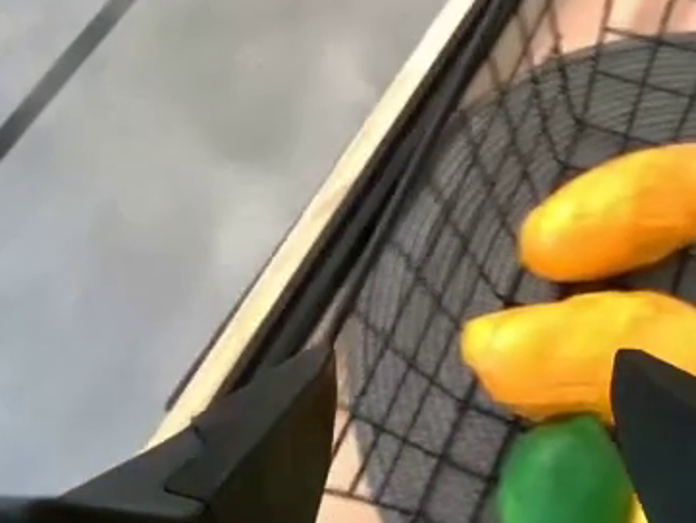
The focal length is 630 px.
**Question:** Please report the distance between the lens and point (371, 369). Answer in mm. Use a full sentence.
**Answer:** From where the picture was taken, point (371, 369) is about 319 mm away.

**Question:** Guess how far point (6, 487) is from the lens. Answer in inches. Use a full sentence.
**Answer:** In camera coordinates, point (6, 487) has a depth of 50.8 in.

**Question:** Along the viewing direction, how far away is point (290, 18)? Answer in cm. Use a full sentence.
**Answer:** The estimated depth of point (290, 18) from the camera is 155.4 cm.

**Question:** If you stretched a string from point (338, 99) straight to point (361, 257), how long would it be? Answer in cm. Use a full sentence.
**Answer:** The straight-line distance between point (338, 99) and point (361, 257) is 114.5 cm.

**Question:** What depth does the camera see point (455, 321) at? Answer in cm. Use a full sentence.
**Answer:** Point (455, 321) appears at a camera distance of 32.1 cm.

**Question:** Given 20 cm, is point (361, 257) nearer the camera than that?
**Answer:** No.

